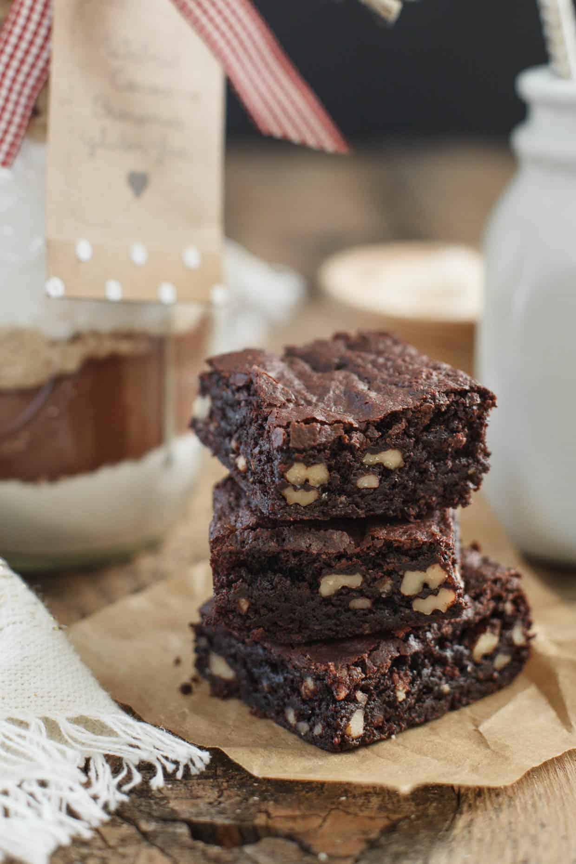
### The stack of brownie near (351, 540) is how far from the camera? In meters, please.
About 0.335m

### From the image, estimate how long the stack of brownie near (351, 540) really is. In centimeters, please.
About 8.8cm

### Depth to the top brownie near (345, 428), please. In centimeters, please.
About 32.7cm

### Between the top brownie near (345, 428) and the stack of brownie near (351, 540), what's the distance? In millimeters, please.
About 26mm

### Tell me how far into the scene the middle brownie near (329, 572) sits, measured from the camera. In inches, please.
About 13.2in

